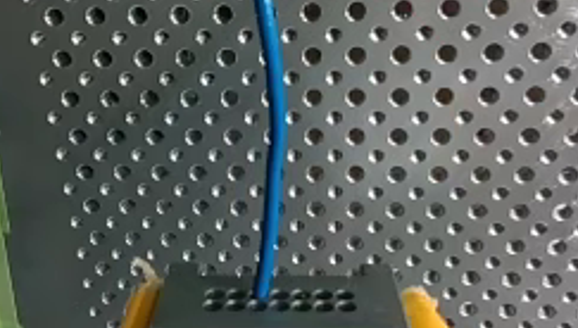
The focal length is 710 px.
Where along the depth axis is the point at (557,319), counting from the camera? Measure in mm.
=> 381mm
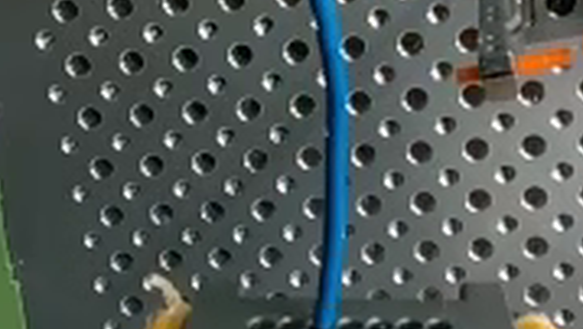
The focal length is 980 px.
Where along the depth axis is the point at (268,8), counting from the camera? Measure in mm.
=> 339mm
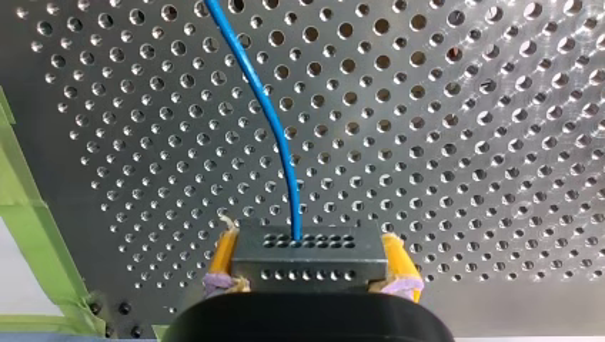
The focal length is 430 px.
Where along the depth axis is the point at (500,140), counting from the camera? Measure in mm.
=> 270mm
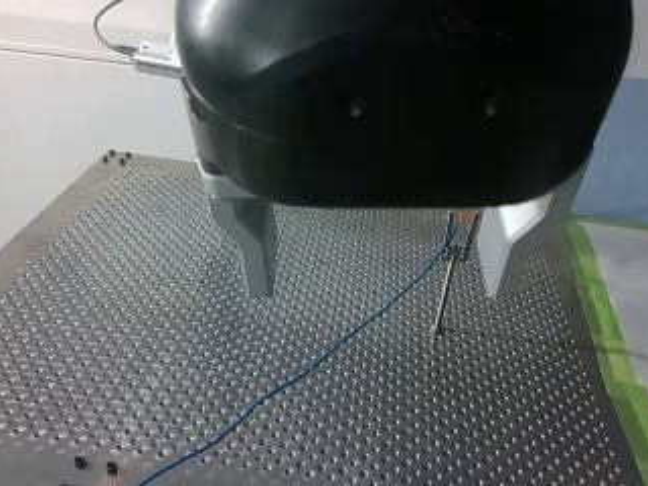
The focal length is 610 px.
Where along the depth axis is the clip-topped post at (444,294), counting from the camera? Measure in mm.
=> 743mm
